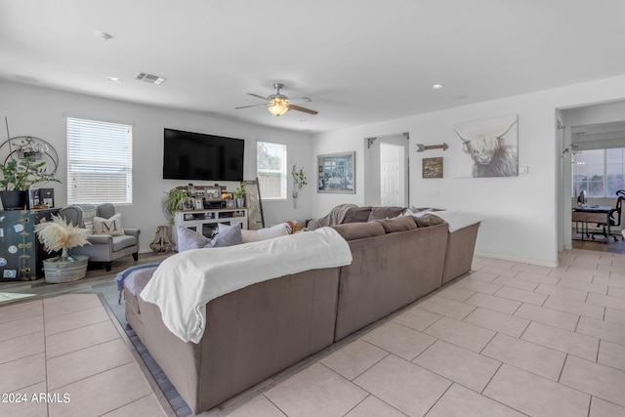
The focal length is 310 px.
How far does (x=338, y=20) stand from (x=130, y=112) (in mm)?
4192

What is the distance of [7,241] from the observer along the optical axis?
3.74 metres

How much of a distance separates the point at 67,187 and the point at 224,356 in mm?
4666

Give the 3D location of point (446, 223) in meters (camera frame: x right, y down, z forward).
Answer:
(1.51, 0.16, 3.43)

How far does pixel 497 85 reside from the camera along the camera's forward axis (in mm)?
4301

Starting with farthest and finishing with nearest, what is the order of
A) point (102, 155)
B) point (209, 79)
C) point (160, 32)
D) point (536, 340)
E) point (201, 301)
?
point (102, 155) → point (209, 79) → point (160, 32) → point (536, 340) → point (201, 301)

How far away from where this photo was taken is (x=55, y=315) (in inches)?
111

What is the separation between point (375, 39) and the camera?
2967 mm

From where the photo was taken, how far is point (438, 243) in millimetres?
3316

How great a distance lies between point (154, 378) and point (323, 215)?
244 inches

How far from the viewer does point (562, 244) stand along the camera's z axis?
19.0ft

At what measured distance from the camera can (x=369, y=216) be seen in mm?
5152

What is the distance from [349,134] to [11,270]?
6.31 meters

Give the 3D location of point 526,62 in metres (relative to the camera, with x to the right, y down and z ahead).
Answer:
(2.49, -1.69, 3.55)

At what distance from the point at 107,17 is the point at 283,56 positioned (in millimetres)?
1603

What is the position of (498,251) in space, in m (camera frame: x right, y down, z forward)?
(3.08, 0.71, 5.07)

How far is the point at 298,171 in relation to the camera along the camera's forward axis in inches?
311

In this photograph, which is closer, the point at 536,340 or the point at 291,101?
the point at 536,340

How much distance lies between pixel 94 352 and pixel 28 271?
2582 millimetres

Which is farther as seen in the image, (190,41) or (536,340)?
(190,41)

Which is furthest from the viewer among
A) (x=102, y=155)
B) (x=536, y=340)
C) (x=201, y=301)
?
(x=102, y=155)

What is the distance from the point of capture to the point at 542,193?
4.57 metres

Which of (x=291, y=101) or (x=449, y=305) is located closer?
(x=449, y=305)
